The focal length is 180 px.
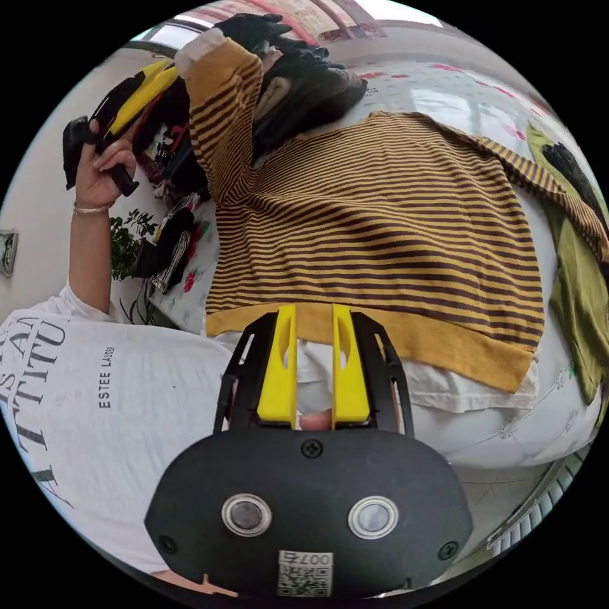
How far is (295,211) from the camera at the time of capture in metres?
0.351

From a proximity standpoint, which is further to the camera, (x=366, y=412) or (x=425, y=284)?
(x=425, y=284)

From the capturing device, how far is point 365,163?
0.987ft

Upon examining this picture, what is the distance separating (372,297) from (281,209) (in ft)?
0.940

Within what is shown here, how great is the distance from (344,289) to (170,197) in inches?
60.86

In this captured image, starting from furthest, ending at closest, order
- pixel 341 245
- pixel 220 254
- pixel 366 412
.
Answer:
1. pixel 220 254
2. pixel 341 245
3. pixel 366 412

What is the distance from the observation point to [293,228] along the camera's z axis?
36.0cm

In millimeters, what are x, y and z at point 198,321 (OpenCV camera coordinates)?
(-346, 41, 516)

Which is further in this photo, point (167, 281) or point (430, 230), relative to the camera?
point (167, 281)

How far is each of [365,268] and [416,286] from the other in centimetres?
8.2

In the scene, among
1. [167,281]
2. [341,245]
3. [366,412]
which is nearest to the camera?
[366,412]

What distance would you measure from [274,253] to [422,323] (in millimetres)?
306

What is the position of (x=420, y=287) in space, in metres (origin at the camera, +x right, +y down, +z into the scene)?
(0.159, -0.029, 0.214)

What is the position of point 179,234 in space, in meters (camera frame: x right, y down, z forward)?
(-0.572, -0.338, 0.653)

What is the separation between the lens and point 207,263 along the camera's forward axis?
1.839 feet

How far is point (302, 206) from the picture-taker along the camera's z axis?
33.8 cm

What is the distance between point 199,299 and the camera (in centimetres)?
54.1

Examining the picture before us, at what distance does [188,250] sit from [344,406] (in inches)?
35.36

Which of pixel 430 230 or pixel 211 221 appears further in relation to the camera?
pixel 211 221

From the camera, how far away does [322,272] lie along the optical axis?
0.299 m

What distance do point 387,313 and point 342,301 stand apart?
70mm

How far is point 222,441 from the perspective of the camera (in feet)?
0.144

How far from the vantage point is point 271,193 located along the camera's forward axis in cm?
43.1
